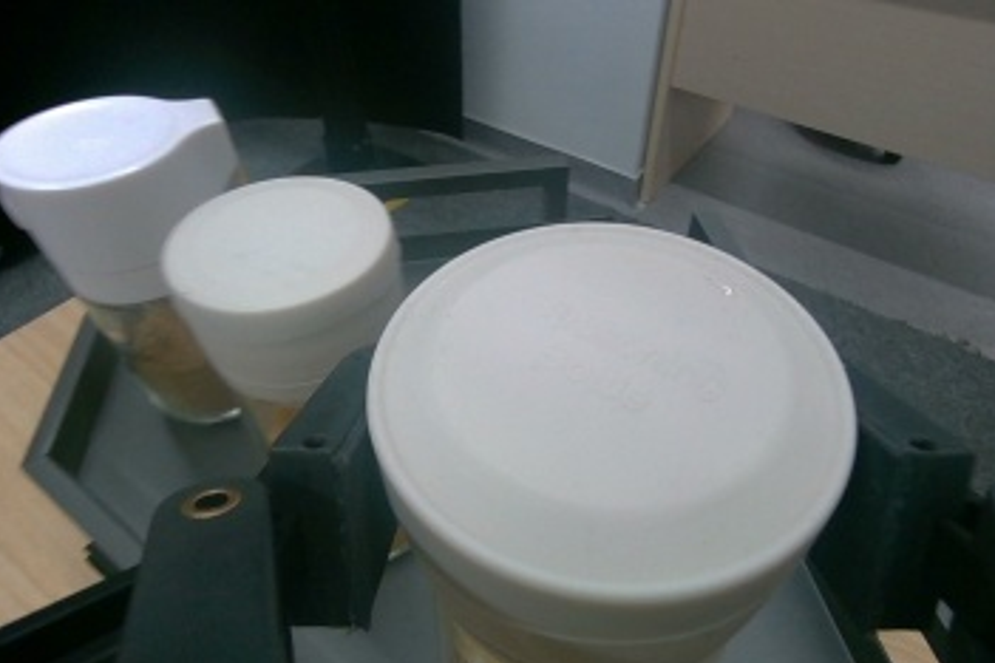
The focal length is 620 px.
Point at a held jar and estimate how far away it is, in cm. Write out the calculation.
Position in the image: (613, 412)
Edge pixels: (375, 451), (854, 451)
Apparent span = 854 - 375 = 479 px
Physical span ≈ 5.4 cm
Distance from the camera = focal length * physical span / apparent span = 620 * 5.4 / 479 = 7.0 cm
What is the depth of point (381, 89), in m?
1.583
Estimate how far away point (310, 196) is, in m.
0.148
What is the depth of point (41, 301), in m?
1.361
